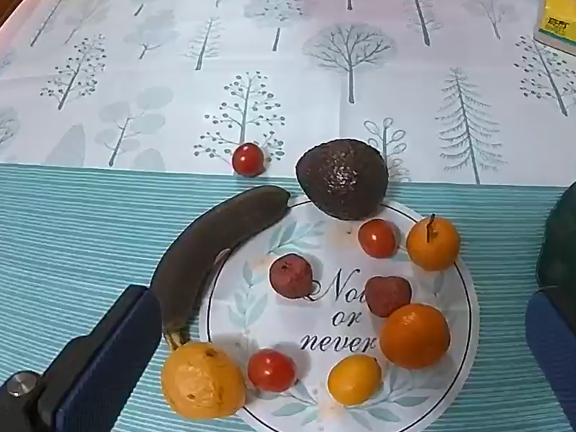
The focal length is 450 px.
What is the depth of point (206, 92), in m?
0.429
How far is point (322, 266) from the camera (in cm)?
32.7
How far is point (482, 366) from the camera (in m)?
0.280
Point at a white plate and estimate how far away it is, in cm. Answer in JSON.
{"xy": [327, 326], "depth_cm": 30.0}
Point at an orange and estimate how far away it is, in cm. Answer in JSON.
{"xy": [415, 337], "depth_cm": 26.0}
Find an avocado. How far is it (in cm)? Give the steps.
Pixel: (342, 176)
Edges: (298, 179), (387, 179)
Apparent span = 387 − 298 = 89 px
Actual span ≈ 6.6 cm
Distance = focal length × actual span / apparent span = 450 × 6.6 / 89 = 33.4 cm
